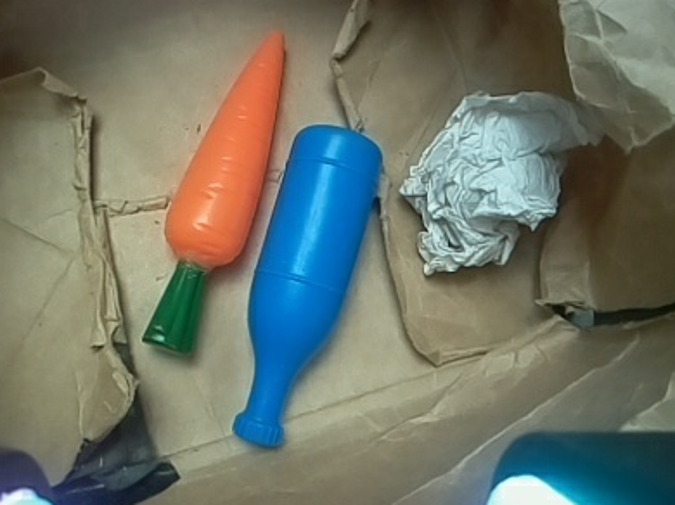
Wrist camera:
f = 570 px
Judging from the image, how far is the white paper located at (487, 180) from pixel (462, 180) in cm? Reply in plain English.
Taking depth into account, the white paper located at (487, 180) and pixel (462, 180) are 1.0 cm apart.
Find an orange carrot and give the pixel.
(229, 184)
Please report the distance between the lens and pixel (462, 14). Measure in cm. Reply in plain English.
The camera sees pixel (462, 14) at a depth of 23.4 cm.
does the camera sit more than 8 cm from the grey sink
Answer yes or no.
I don't see any grey sink in this image.
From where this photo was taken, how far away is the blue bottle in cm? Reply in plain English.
The distance between the lens and the blue bottle is 19.1 cm.
